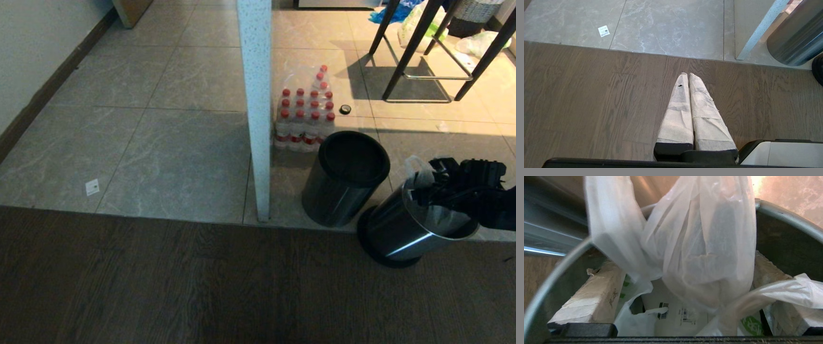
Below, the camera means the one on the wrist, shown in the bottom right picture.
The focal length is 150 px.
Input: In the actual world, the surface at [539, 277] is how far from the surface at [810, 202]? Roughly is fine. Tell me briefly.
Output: 72 centimetres
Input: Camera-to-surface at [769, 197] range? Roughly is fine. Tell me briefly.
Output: Somewhere near 37 centimetres.
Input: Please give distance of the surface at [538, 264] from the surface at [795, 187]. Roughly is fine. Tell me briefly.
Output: The distance is about 69 centimetres.
